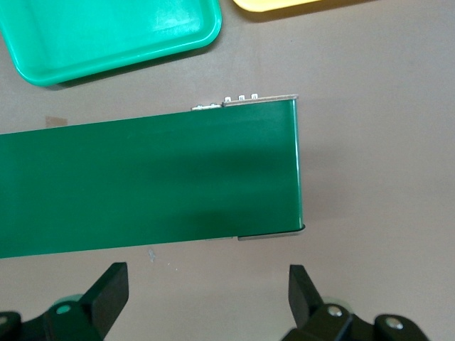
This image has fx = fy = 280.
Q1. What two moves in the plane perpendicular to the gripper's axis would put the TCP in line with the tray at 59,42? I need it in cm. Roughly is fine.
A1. 20 centimeters left, 20 centimeters up

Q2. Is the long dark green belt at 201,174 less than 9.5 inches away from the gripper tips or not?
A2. yes

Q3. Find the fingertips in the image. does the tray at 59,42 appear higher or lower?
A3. higher

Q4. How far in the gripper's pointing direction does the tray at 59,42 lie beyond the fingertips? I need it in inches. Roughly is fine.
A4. ~8 inches

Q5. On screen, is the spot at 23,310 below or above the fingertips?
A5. below

